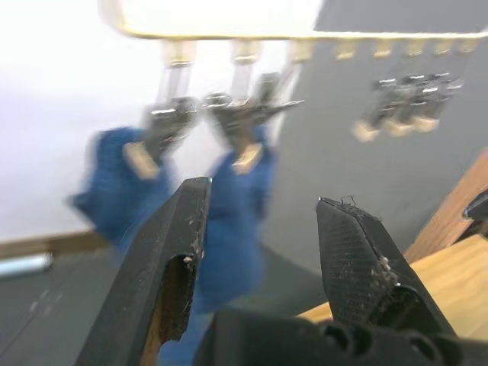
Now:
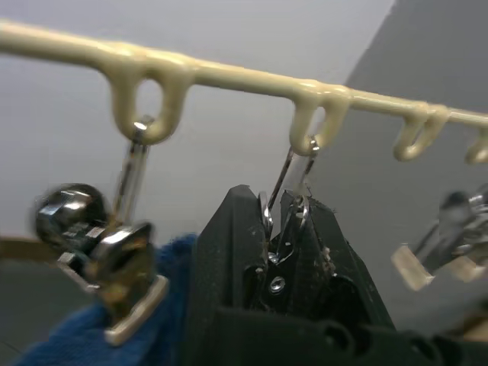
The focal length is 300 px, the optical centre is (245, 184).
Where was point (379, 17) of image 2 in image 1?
out of view
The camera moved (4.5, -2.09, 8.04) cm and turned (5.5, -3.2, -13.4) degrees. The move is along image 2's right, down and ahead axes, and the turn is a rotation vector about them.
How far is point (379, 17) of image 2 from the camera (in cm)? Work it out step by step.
In image 1: out of view, so can't triangulate
Depth by eye ≈ 68.1 cm
